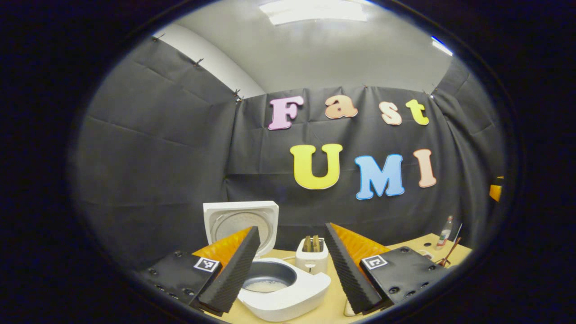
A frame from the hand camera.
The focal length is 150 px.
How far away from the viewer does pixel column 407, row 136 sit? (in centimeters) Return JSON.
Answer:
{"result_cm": 77}
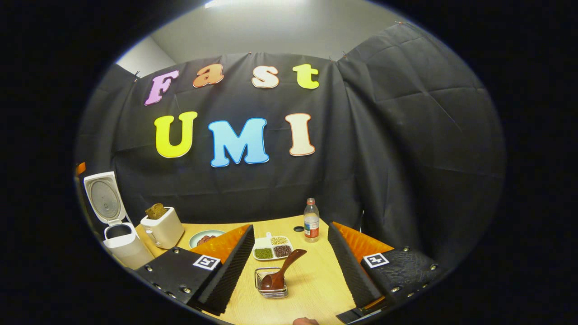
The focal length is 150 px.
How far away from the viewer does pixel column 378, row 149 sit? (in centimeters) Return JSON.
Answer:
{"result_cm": 71}
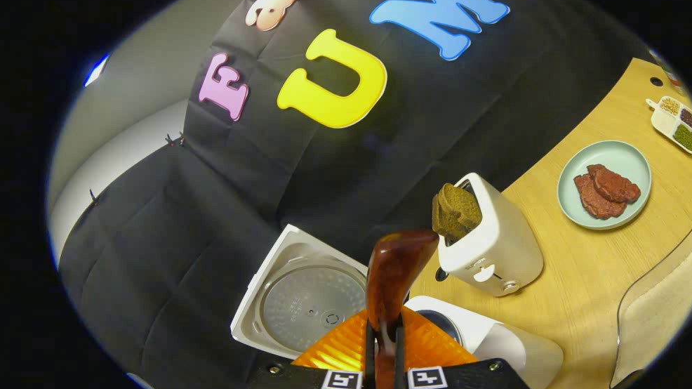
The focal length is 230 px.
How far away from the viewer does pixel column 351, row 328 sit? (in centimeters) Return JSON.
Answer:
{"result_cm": 10}
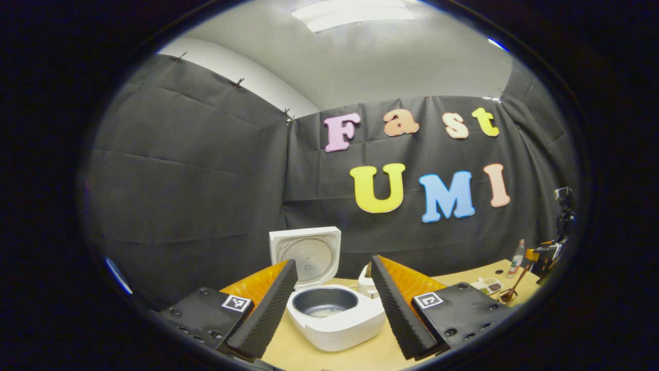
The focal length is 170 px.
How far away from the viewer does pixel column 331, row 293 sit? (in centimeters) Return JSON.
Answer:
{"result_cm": 52}
